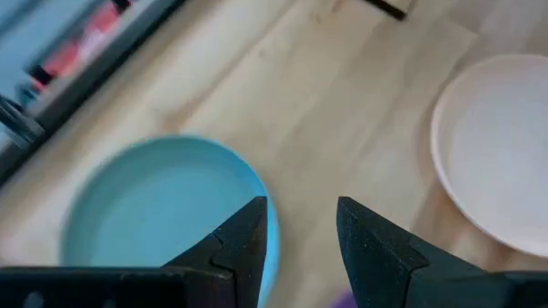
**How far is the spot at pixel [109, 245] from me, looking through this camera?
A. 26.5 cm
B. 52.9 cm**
A. 26.5 cm

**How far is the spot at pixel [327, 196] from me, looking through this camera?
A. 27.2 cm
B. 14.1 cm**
A. 27.2 cm

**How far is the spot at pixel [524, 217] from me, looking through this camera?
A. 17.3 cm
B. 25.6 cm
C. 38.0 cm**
B. 25.6 cm

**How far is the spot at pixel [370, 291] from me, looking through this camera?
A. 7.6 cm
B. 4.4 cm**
A. 7.6 cm

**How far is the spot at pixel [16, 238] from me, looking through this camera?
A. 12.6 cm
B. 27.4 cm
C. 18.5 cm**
B. 27.4 cm

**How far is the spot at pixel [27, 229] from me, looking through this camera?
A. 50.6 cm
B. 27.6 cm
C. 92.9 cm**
B. 27.6 cm

